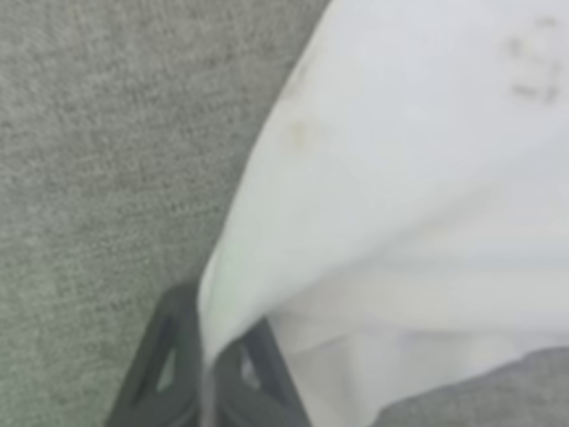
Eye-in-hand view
Looking through the camera, the surface at [63, 244] is about 98 millimeters away.
The surface at [454, 366] lies at roughly 102 millimeters from the camera.
The z-distance from the camera to the surface at [505, 345] is 102 millimeters.
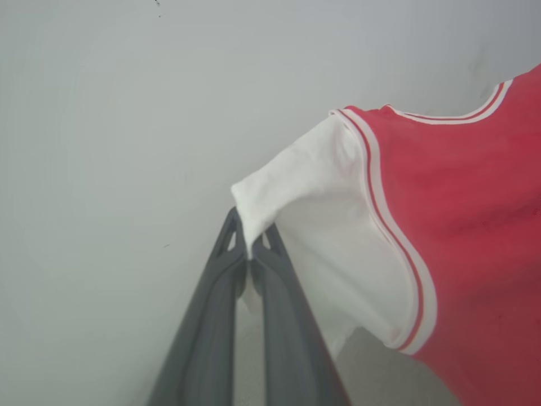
Looking through the camera, the surface at [201, 29] is about 326 millimeters away.
The surface at [109, 167] lies at roughly 337 millimeters from the camera.
The z-distance from the camera to the surface at [104, 149] is 328 millimeters.
